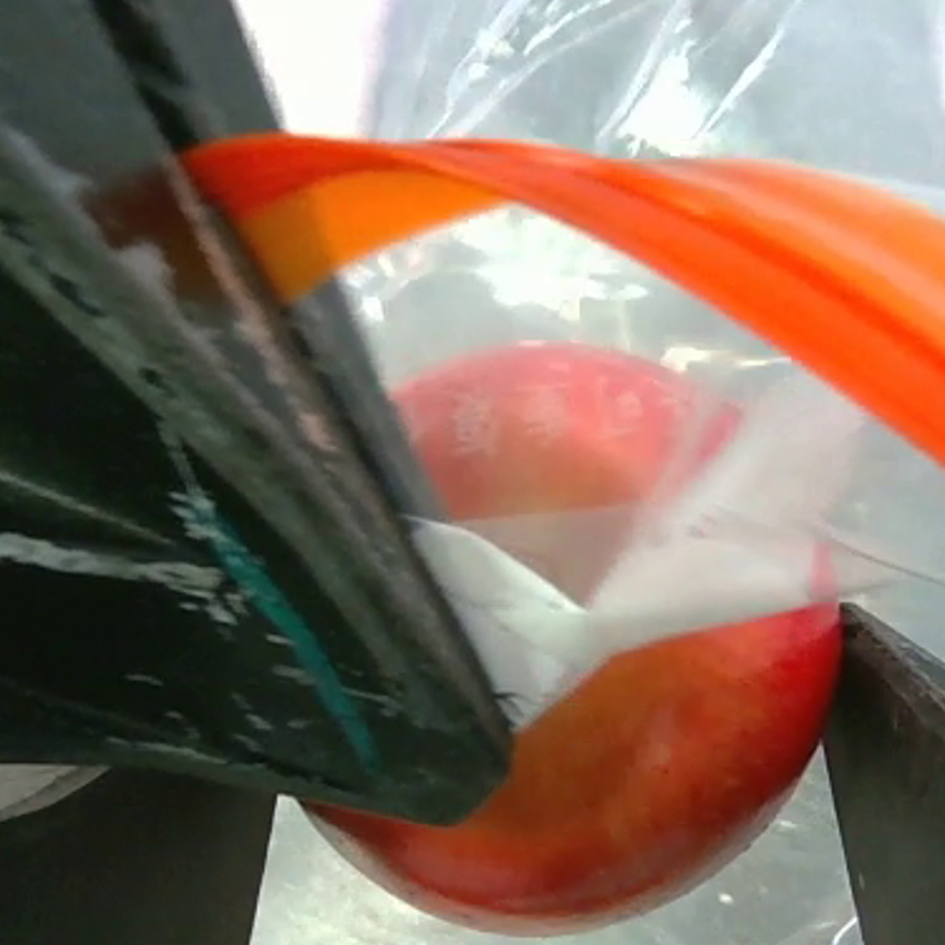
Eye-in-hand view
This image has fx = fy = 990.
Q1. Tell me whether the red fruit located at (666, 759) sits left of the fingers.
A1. no

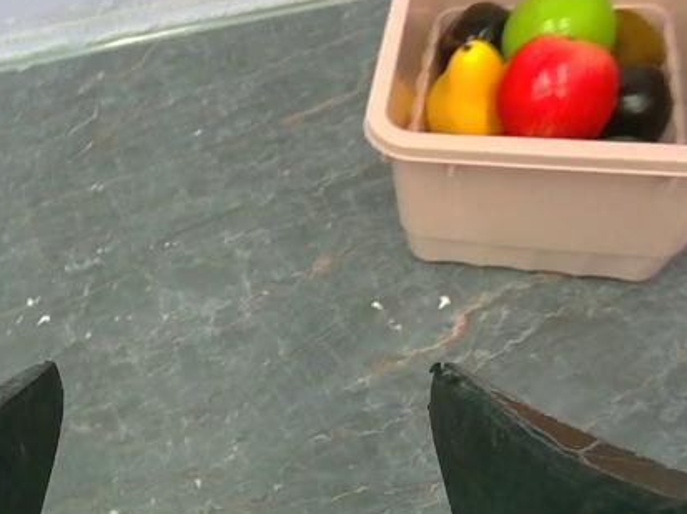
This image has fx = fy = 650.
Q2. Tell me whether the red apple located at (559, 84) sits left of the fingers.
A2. no

